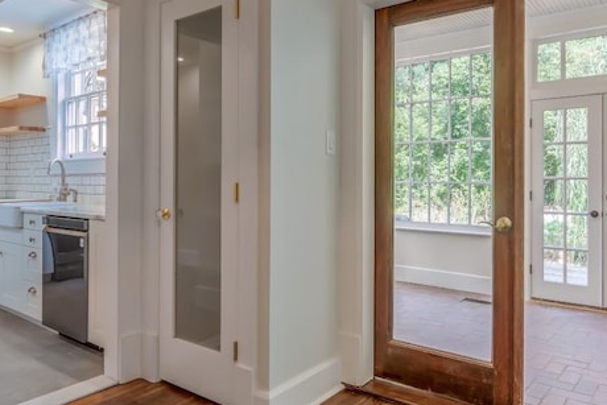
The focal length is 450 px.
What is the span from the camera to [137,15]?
8.89 ft

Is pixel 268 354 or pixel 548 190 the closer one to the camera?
pixel 268 354

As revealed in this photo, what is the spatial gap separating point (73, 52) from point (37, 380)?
2.80 meters

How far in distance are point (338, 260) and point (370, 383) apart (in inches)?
28.2

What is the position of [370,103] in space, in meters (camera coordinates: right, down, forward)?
(0.38, -0.57, 2.55)

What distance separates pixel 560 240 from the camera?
435 centimetres

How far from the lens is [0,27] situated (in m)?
4.67

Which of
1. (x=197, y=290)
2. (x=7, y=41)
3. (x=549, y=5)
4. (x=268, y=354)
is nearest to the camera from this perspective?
(x=268, y=354)

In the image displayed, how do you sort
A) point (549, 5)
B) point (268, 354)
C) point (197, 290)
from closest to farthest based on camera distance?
point (268, 354), point (197, 290), point (549, 5)

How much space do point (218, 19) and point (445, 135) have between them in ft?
5.06

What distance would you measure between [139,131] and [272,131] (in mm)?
1006

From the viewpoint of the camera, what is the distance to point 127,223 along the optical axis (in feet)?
8.86

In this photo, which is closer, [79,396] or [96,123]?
[79,396]

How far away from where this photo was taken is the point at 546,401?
2.41m

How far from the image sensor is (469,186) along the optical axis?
286 cm

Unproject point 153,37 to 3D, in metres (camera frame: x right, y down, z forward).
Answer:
(-0.88, -0.97, 2.69)

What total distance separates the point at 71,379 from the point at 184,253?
1014 mm

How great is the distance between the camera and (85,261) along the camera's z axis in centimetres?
317

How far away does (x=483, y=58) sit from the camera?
7.67ft

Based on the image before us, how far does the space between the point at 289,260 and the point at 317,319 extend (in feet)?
1.38

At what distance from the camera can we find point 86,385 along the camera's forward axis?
268 cm

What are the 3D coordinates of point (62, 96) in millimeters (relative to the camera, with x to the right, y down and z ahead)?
(-2406, -1065, 4674)

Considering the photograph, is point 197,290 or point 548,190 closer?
point 197,290
